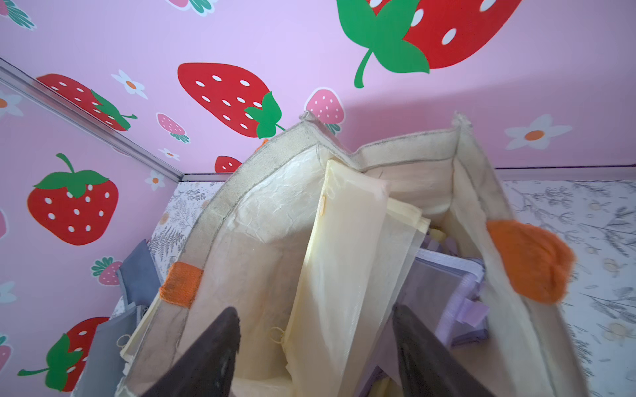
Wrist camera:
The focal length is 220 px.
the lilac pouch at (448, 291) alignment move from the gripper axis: 4.9 inches right and 3.3 inches down
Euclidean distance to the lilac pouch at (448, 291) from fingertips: 6.9 inches
